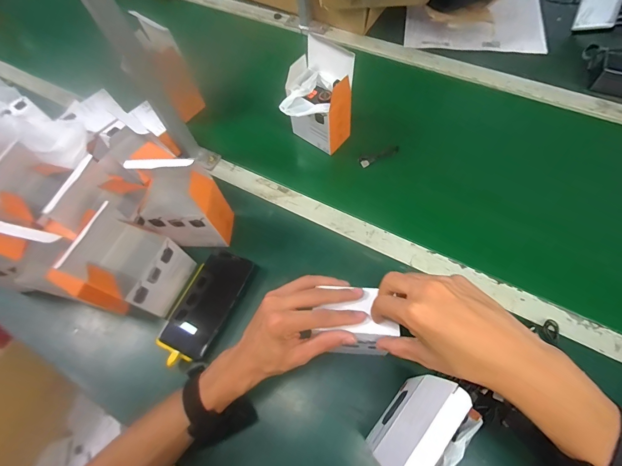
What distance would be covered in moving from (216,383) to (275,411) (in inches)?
4.71

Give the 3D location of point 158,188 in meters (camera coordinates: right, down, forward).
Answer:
(-0.220, -0.065, 0.479)

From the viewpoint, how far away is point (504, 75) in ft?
2.22

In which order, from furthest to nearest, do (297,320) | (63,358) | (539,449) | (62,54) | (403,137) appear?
(62,54) > (403,137) > (63,358) > (539,449) > (297,320)

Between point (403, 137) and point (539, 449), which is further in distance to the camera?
point (403, 137)

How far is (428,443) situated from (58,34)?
161.5 cm

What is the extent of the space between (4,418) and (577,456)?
1.32m

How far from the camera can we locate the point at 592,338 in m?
0.45

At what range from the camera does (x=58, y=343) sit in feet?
1.65

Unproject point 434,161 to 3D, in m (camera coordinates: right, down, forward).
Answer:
(0.221, -0.129, 0.594)

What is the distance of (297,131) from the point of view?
0.63 m

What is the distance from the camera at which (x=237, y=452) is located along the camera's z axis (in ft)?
1.37

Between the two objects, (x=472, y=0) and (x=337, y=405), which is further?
(x=472, y=0)

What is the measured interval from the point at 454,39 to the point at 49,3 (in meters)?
1.32

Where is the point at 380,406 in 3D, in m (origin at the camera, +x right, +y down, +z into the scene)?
(0.091, 0.226, 0.432)

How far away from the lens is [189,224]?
18.70 inches

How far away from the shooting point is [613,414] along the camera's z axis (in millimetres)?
245

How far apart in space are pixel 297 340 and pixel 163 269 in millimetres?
223

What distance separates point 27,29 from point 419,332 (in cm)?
155.1

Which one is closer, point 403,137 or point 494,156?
point 494,156

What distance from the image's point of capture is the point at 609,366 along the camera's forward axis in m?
0.44

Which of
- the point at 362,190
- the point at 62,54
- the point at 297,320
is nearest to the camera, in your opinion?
the point at 297,320

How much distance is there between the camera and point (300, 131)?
62.6cm
